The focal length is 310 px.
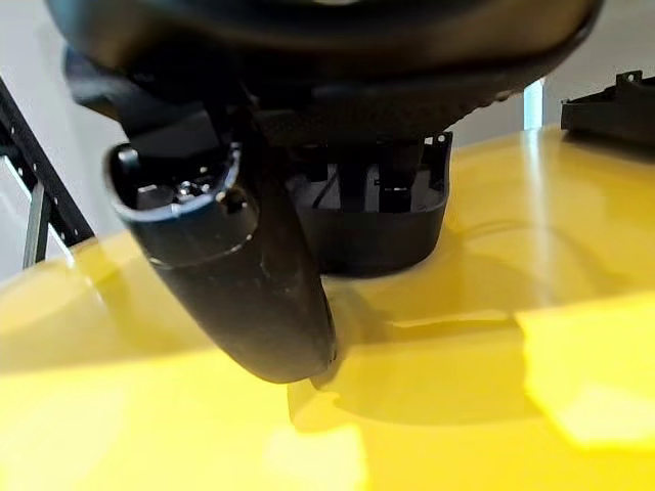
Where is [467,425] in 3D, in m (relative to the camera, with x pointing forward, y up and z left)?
(0.083, -0.045, -0.037)

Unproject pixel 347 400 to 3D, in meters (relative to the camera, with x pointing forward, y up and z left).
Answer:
(0.092, -0.043, -0.006)

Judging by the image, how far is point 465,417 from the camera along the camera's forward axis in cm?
8.4

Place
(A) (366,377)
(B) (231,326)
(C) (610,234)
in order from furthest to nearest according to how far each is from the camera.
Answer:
(C) (610,234) → (A) (366,377) → (B) (231,326)

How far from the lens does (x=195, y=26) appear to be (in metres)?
0.045

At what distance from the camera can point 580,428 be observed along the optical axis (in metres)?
0.076

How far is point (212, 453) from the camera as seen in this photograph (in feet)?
0.271

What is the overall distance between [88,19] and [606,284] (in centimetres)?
15.5

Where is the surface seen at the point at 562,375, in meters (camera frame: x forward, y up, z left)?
(0.088, -0.034, -0.067)

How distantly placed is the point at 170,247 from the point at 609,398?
11.2 cm

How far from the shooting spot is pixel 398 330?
0.110 metres

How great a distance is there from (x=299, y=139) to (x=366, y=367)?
0.072 m

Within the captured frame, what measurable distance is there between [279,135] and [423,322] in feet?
0.263

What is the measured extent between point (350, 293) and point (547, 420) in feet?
0.261

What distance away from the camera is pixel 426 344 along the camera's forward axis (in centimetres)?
10.3

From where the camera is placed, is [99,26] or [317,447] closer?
[99,26]

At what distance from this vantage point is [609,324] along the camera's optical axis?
9.6 cm

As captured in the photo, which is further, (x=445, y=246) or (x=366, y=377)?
(x=445, y=246)

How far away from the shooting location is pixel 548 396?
0.084m

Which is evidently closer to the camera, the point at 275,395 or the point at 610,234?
the point at 275,395

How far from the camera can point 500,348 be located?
3.84 inches

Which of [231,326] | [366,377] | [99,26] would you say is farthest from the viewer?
[366,377]
